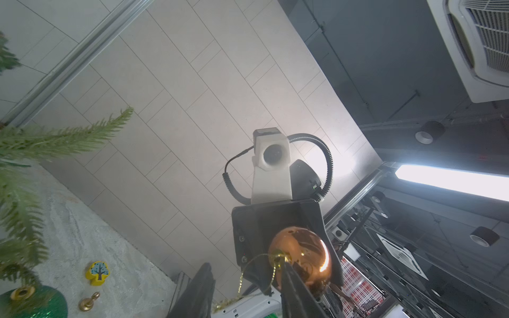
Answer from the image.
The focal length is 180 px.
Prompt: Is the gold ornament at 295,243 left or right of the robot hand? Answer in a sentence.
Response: To line up with the gold ornament at 295,243, the gripper must shift right.

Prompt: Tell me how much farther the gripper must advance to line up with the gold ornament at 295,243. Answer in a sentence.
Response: The axial distance from the jaws to the gold ornament at 295,243 is 1.1 in.

